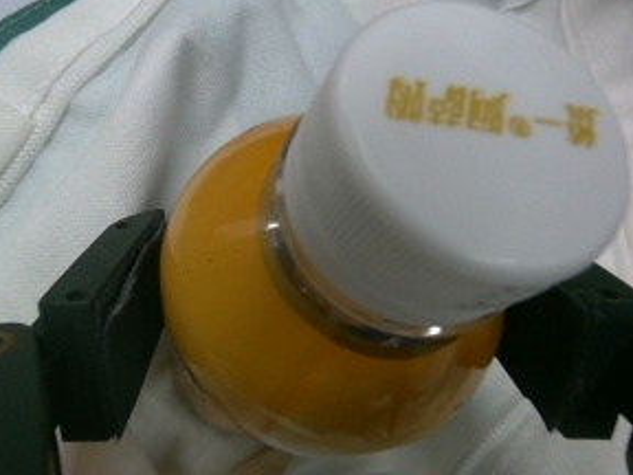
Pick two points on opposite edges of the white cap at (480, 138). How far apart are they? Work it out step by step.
Real size ≈ 2.9 cm
Endpoints: (371, 314), (544, 38)
Size in the image = √((544 − 371)² + (314 − 38)²) = 326 px
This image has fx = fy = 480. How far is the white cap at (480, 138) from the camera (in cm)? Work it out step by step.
Depth = focal length × real size / size in the image = 480 × 2.9 / 326 = 4.3 cm
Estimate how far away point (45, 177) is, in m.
0.12
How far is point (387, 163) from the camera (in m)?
0.04
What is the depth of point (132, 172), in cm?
11.0
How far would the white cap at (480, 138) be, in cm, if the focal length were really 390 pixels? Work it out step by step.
Depth = focal length × real size / size in the image = 390 × 2.9 / 326 = 3.5 cm
